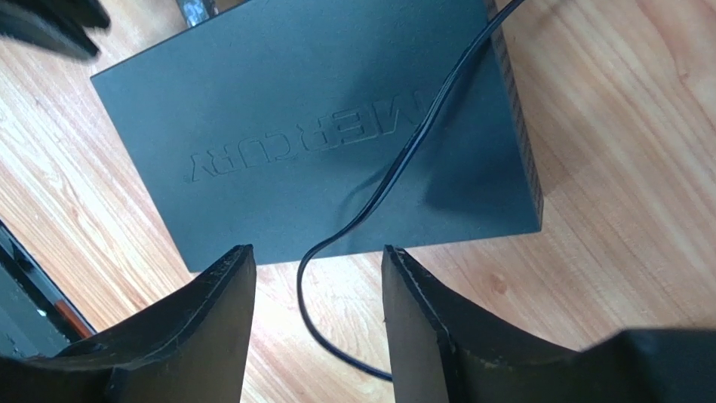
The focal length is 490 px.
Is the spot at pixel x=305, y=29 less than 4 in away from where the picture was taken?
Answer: no
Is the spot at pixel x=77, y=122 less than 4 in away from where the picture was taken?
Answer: no
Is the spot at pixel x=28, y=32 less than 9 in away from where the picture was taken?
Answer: yes
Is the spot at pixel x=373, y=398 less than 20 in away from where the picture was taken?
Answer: yes
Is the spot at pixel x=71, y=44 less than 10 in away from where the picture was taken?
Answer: yes
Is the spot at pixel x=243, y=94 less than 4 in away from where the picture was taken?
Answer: no
